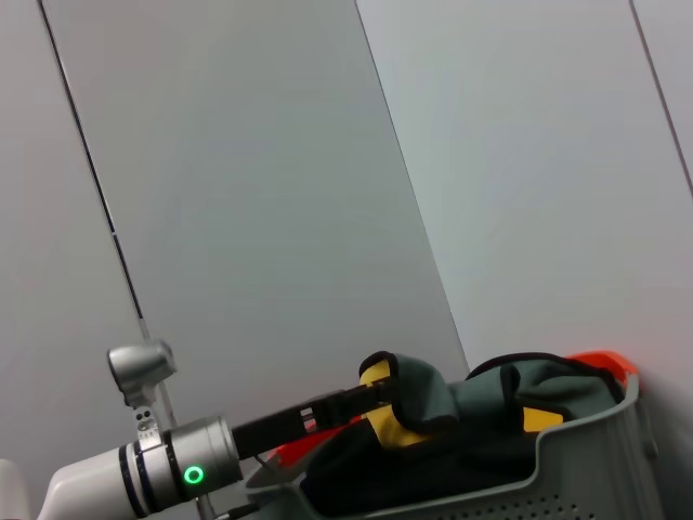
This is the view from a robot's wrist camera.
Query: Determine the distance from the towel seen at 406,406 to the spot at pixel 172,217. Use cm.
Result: around 39.2 cm
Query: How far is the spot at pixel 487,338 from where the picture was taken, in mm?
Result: around 850 mm
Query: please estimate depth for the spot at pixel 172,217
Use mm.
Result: around 802 mm
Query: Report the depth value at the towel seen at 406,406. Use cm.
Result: around 58.2 cm
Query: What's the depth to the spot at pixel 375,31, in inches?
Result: around 35.3 in
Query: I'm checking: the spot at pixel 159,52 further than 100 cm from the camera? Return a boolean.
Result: false
